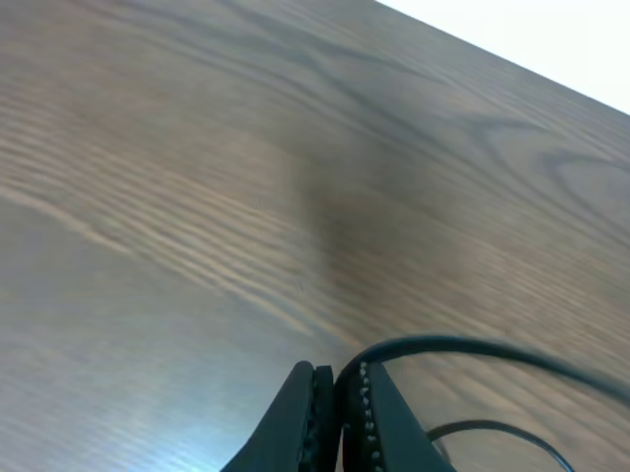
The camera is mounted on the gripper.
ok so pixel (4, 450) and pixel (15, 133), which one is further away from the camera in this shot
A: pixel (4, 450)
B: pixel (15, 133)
B: pixel (15, 133)

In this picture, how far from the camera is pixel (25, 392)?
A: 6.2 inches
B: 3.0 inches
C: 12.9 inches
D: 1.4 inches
C: 12.9 inches

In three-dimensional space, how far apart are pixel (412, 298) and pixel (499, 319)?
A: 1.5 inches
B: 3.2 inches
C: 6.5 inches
B: 3.2 inches

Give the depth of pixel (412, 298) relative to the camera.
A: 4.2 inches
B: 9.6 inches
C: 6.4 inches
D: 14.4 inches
D: 14.4 inches

